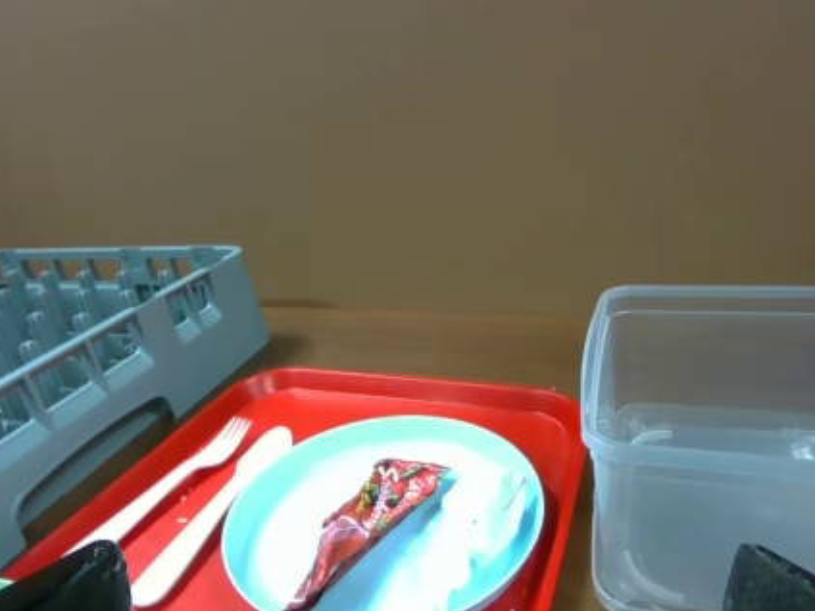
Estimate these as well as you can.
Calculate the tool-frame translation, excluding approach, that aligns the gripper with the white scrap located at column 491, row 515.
3.6 cm right, 17.3 cm down

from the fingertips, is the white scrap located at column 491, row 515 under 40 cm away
yes

